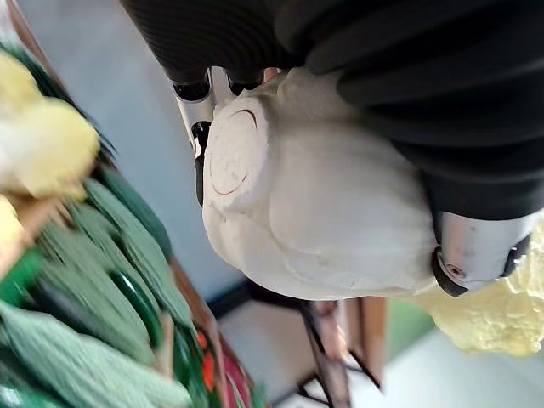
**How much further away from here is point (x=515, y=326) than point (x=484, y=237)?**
~55 mm

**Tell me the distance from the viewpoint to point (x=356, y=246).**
~83 mm

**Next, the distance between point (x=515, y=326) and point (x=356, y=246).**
~116 mm

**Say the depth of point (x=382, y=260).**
~87 mm

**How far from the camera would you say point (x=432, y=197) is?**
~76 mm

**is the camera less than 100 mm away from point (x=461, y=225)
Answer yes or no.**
yes

